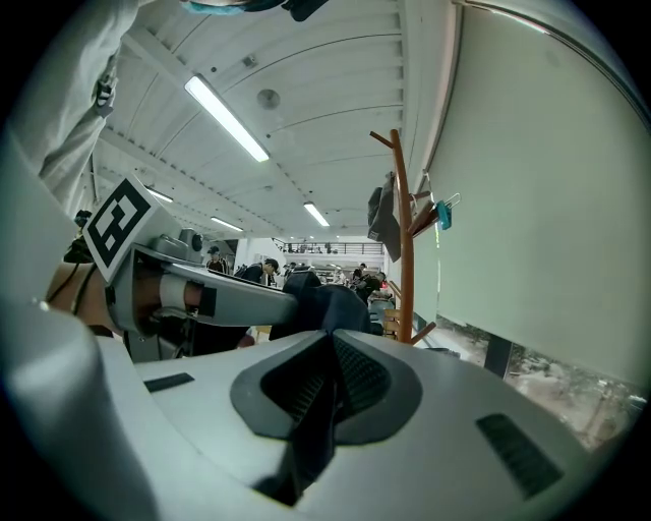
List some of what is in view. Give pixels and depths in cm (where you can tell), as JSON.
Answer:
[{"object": "dark fabric", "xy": [320, 306]}, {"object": "coat stand", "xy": [404, 244], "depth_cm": 36.3}]

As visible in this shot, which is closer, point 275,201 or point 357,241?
point 275,201

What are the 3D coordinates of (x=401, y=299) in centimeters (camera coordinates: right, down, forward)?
(17.2, 10.1, 34.1)

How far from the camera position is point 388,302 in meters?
2.942

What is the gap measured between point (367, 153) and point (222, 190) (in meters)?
3.079

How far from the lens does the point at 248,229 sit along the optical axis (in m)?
4.996

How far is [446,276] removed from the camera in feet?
3.857

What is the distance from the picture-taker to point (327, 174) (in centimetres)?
233.3

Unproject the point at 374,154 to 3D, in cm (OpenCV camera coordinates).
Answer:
(61.8, -139.4, 180.7)

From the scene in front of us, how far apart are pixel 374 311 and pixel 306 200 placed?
2666mm

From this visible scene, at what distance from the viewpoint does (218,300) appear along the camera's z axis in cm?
9.8

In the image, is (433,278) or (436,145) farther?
(433,278)

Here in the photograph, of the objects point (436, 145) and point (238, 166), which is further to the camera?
point (238, 166)

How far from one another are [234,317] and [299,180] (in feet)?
9.386

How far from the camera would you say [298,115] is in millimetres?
1312

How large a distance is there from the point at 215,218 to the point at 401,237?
5.386 meters

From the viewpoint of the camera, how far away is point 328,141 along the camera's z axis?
1.682m

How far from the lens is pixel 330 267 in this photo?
16.203 ft
